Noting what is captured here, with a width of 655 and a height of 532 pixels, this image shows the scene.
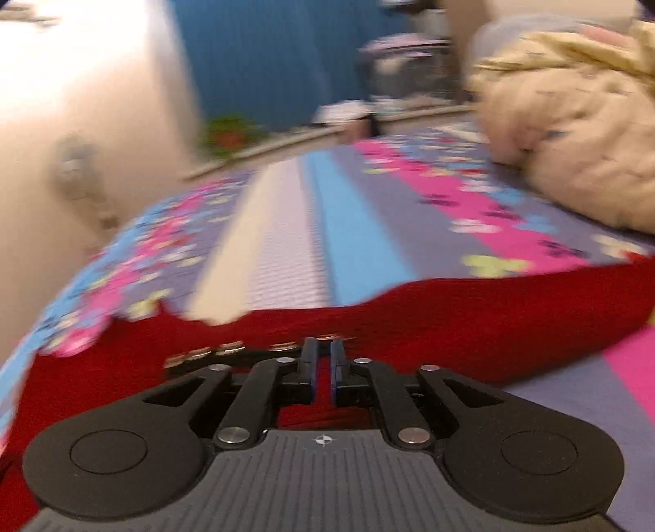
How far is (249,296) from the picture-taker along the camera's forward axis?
399 millimetres

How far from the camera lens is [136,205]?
5.724 ft

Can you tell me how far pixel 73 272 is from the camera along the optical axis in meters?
1.451

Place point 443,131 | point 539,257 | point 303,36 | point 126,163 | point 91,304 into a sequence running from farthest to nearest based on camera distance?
point 303,36 > point 126,163 > point 443,131 > point 91,304 > point 539,257

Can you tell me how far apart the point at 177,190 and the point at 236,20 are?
147.3 centimetres

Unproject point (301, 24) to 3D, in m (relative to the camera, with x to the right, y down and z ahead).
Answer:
(-0.173, -1.916, 1.780)

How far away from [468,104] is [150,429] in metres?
2.219

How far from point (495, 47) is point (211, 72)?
2186 mm

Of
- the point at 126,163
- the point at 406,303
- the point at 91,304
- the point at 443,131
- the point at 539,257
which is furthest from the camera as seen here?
the point at 126,163

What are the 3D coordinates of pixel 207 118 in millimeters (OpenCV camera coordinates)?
(-942, -1257, 2127)

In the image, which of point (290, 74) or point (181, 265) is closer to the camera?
point (181, 265)

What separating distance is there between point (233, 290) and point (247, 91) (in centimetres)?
223.2

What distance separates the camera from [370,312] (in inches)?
10.00

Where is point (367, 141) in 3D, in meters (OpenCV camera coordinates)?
(0.190, -0.583, 1.264)

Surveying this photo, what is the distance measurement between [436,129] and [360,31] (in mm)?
1381

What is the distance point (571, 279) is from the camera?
237mm

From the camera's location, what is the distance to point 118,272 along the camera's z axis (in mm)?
641

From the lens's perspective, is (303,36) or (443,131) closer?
(443,131)

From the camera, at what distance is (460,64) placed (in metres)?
1.515

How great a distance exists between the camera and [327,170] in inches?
36.68

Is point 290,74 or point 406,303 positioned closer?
point 406,303

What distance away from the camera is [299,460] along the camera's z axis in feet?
0.164

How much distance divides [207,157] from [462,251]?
6.424 ft
